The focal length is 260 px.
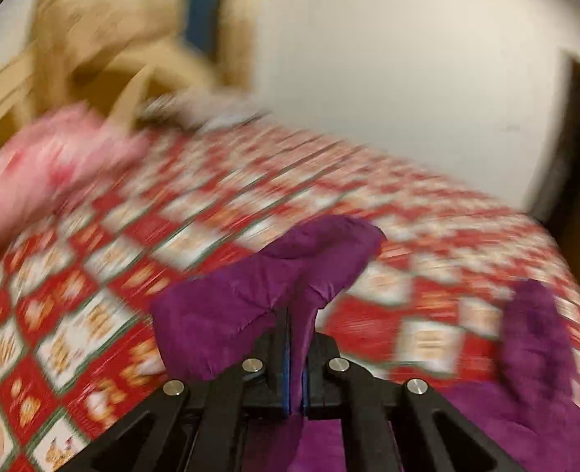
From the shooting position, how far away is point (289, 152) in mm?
855

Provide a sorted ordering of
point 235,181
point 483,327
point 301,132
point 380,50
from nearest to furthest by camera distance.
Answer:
point 483,327 → point 235,181 → point 301,132 → point 380,50

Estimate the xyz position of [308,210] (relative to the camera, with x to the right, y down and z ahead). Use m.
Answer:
(0.037, -0.053, 0.523)

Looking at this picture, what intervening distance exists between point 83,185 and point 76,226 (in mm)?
131

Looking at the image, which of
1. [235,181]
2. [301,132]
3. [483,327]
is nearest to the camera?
[483,327]

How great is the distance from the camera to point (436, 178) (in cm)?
91.7

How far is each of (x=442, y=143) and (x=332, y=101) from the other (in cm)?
90.9

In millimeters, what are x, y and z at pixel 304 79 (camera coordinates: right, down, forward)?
(114, -1230, 1732)

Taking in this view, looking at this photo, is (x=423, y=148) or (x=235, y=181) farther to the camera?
(x=423, y=148)

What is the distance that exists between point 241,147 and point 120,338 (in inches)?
29.66

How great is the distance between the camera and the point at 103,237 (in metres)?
0.375

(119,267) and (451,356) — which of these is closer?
(451,356)

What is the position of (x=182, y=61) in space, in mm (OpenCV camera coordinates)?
(-558, -914, 1009)

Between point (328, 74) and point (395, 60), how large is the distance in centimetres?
53.1

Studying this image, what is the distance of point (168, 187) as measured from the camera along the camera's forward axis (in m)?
0.545

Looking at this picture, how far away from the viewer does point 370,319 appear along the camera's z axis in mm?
315

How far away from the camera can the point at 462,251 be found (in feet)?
1.542

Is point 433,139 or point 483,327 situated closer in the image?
point 483,327

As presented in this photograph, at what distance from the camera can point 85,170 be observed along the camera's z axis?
44.3 cm

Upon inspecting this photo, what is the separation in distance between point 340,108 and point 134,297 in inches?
75.76

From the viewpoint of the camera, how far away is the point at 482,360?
9.67 inches

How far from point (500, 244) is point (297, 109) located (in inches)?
70.22

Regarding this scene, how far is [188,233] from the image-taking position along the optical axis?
0.410m
